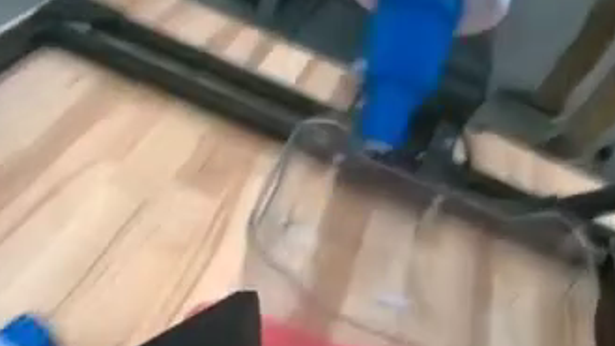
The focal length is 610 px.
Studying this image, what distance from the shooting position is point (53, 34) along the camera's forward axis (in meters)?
0.640

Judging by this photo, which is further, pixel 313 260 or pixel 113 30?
pixel 113 30

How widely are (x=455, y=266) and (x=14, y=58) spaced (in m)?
0.458

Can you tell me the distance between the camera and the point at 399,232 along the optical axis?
579 millimetres

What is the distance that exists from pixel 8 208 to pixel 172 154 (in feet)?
0.477

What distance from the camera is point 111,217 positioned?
19.77 inches

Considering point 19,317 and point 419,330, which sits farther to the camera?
point 419,330

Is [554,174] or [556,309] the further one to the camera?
[554,174]

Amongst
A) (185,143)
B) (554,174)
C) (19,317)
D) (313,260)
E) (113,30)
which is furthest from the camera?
(554,174)

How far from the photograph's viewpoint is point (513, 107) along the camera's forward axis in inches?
103.64

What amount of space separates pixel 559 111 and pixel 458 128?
2263 mm

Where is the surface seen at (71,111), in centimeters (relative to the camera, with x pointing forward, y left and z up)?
(58.2, 21.1, 5.5)

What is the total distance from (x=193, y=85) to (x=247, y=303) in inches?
22.22

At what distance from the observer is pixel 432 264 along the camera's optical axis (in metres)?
0.559

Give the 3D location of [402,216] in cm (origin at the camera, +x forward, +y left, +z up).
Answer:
(60.0, -9.7, -4.3)

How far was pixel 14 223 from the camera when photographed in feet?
1.551

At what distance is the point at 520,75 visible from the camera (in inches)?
110.73

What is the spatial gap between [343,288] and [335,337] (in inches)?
5.06

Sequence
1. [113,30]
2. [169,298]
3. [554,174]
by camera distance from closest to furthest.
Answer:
[169,298]
[113,30]
[554,174]

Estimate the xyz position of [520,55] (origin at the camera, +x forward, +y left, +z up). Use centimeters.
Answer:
(297.6, -107.6, 59.3)

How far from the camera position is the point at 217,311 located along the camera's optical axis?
9.5 cm

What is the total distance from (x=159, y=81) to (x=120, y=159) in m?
0.119

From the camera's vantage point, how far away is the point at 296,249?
52.8 centimetres
